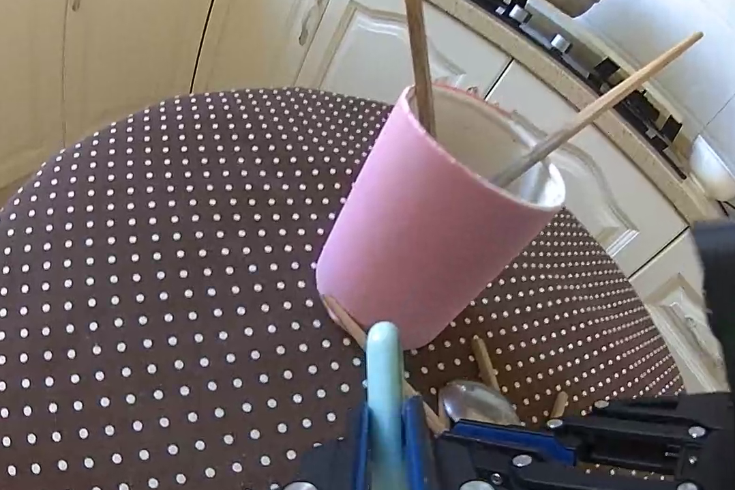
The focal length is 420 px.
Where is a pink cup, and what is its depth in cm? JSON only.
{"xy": [434, 231], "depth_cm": 15.8}
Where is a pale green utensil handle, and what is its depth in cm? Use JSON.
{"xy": [384, 388], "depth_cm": 12.0}
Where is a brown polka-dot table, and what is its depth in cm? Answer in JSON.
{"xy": [105, 293], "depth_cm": 16.6}
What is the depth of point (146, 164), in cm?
21.5
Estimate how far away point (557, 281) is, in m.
0.328
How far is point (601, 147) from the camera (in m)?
0.594
